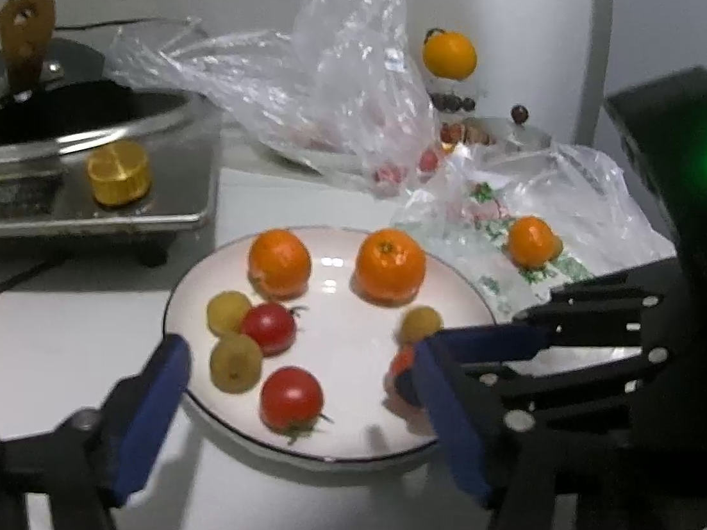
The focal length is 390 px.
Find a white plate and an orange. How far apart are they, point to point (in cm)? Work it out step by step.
White plate: at (345, 344), depth ≈ 21.2 cm
Orange: at (277, 260), depth ≈ 22.5 cm
Gap across the image ≈ 6.0 cm
Depth gap = 22.5 - 21.2 = 1.3 cm
Straight-line distance = √(gap across the image² + depth gap²) = √(6.0² + 1.3²) = 6.1 cm
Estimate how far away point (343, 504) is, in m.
0.135
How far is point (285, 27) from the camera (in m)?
0.604
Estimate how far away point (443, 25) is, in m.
0.657
